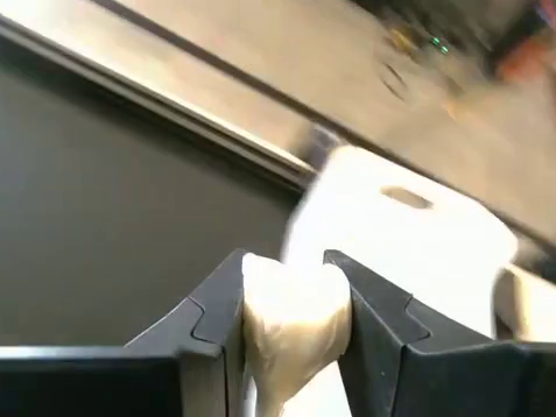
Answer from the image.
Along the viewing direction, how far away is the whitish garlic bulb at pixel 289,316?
8cm
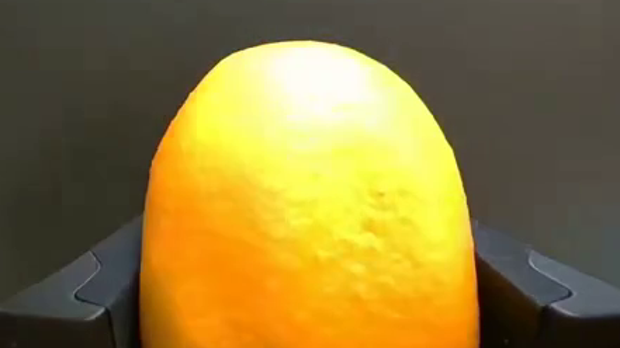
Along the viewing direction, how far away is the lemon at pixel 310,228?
6cm
